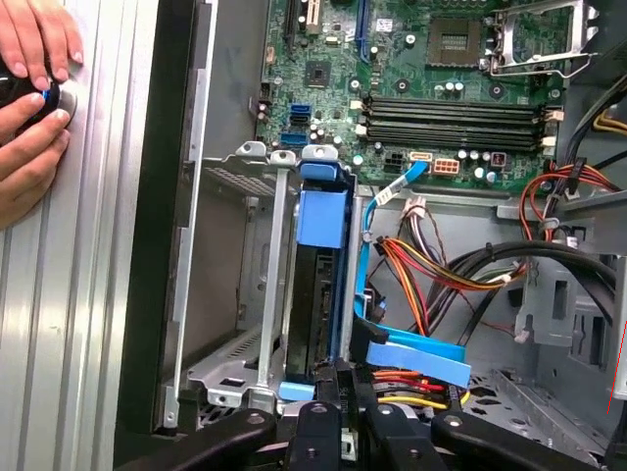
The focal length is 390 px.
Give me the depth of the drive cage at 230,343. 26.8 centimeters
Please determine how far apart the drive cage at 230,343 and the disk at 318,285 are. 11.1 centimeters
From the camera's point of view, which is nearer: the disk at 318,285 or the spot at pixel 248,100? the disk at 318,285
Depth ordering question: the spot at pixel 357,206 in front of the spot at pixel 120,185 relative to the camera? yes
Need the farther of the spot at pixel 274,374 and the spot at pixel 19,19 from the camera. the spot at pixel 19,19
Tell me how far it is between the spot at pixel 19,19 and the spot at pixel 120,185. 15.5 centimeters
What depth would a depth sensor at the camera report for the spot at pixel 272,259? 19.1 centimeters
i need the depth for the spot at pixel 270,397 18.7 centimeters
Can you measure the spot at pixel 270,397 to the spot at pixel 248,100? 22.7 centimeters
